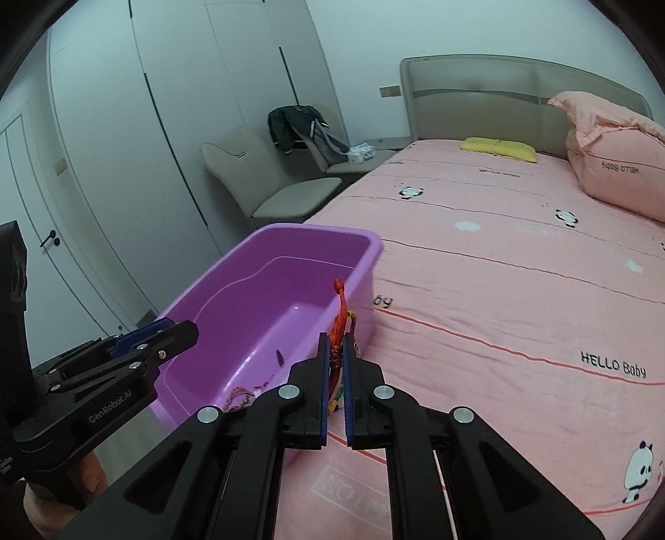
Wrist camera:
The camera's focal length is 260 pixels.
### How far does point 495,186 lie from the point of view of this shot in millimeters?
798 mm

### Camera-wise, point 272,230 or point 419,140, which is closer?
point 272,230

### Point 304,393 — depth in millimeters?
78 mm

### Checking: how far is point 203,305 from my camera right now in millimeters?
385 mm

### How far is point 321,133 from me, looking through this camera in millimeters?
1353 mm

